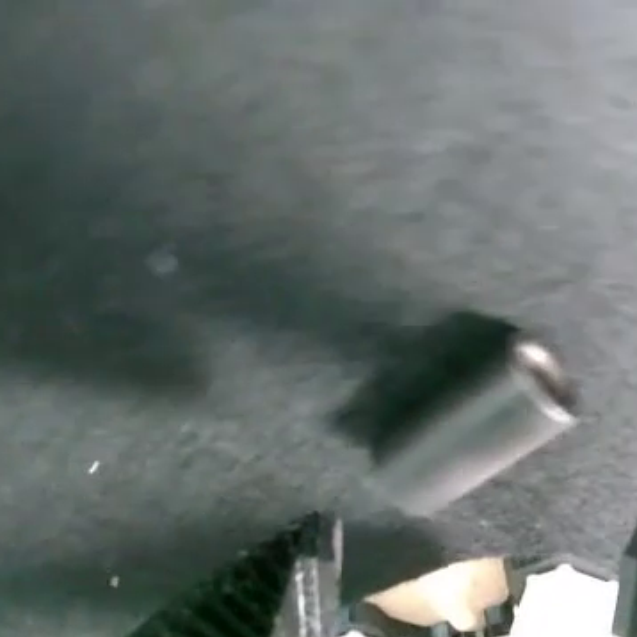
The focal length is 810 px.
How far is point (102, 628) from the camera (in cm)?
20.8
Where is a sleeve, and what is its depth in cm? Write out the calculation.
Position in the image: (458, 411)
Endpoints: (371, 458), (549, 345)
Size in pixels = sqrt((549 - 371)^2 + (458 - 345)^2) = 211 px
Physical size ≈ 4.1 cm
Depth = focal length * physical size / size in pixels = 810 * 4.1 / 211 = 15.7 cm
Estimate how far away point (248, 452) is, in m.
0.156
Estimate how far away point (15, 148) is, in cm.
10.8
